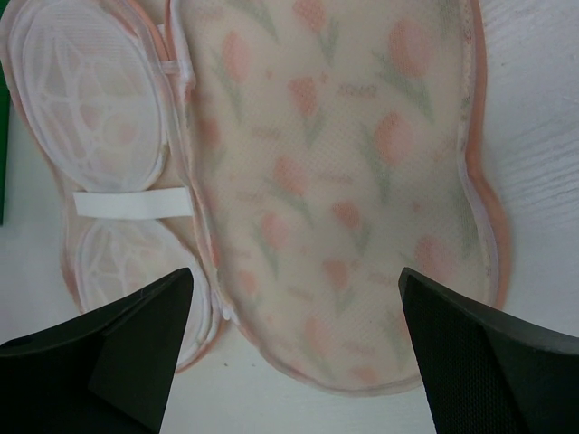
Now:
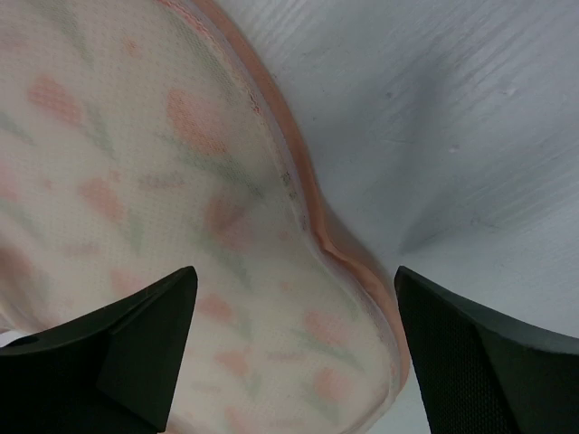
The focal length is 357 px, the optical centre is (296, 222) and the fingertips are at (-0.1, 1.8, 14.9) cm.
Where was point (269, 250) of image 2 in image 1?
[418, 168]
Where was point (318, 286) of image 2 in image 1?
[446, 213]
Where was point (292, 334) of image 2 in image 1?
[401, 258]
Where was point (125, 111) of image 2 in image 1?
[357, 29]
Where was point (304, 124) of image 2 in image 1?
[492, 68]
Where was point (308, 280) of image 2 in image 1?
[440, 205]
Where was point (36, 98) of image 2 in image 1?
[299, 7]
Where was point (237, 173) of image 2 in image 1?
[421, 95]
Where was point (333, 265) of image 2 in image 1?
[472, 190]
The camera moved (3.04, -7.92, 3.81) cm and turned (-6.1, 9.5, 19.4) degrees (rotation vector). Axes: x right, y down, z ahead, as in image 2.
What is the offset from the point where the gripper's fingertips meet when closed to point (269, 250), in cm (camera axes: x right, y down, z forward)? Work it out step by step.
In image 1: (418, 168)
Lens distortion: small
Without the rotation = (418, 168) rotated by (6.1, -9.5, -19.4) degrees = (328, 104)
Shift in y = 104 - 250 = -146 px
Pixels from centre = 104 - 222 = -118 px
Depth = (focal length * move down - pixels from centre * move ahead) / shift = (357 * (-7.92) - (-118) * 3.81) / (-146) = (-2827.44 - (-449.58)) / (-146) = -2377.86 / (-146) = 16.3 cm
Right of the camera = (x - centre x) * depth / focal length = (269 - 296) * 16.3 / 357 = -1.2 cm
Down from the camera = (y - centre y) * depth / focal length = (250 - 222) * 16.3 / 357 = 1.3 cm
Offset = (right, down, depth) - fingertips = (-1.2, 1.3, 16.3) - (-0.1, 1.8, 14.9) = (-1.1, -0.5, 1.4) cm
Between the fingers? maybe
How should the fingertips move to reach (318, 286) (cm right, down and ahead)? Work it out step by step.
In image 1: (446, 213)
Lens distortion: small
Without the rotation = (446, 213) rotated by (6.1, -9.5, -19.4) degrees = (366, 139)
Shift in y = 139 - 286 = -147 px
Pixels from centre = 139 - 222 = -83 px
Depth = (focal length * move down - pixels from centre * move ahead) / shift = (357 * (-7.92) - (-83) * 3.81) / (-147) = (-2827.44 - (-316.23)) / (-147) = -2511.21 / (-147) = 17.1 cm
Right of the camera = (x - centre x) * depth / focal length = (318 - 296) * 17.1 / 357 = 1.1 cm
Down from the camera = (y - centre y) * depth / focal length = (286 - 222) * 17.1 / 357 = 3.1 cm
Offset = (right, down, depth) - fingertips = (1.1, 3.1, 17.1) - (-0.1, 1.8, 14.9) = (1.2, 1.3, 2.2) cm
Between the fingers? no
